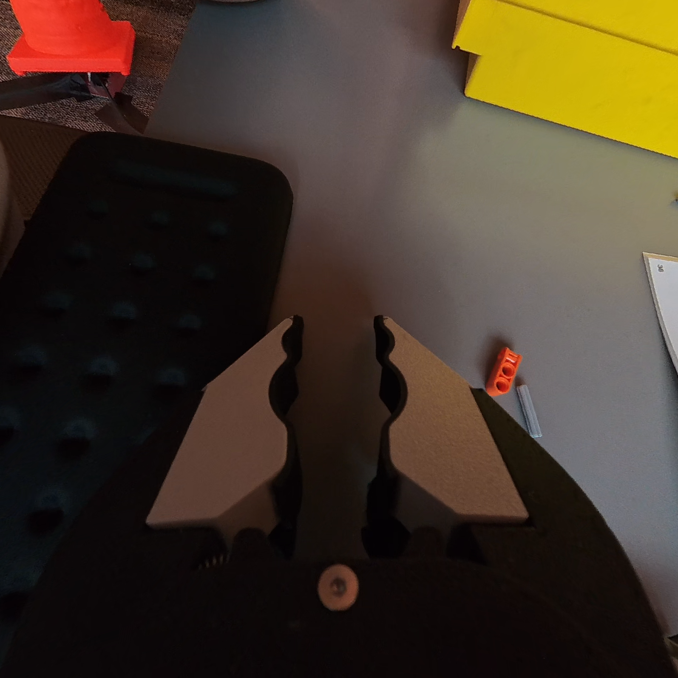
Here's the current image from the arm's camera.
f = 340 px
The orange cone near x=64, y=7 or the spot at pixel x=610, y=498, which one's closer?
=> the spot at pixel x=610, y=498
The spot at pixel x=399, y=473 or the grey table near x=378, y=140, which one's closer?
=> the spot at pixel x=399, y=473
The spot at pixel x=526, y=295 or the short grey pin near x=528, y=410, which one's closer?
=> the short grey pin near x=528, y=410
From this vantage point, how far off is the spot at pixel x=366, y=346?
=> roughly 15.7 centimetres
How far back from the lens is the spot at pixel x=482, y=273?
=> roughly 17.8 centimetres
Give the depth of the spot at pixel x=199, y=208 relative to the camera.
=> roughly 14.9 centimetres
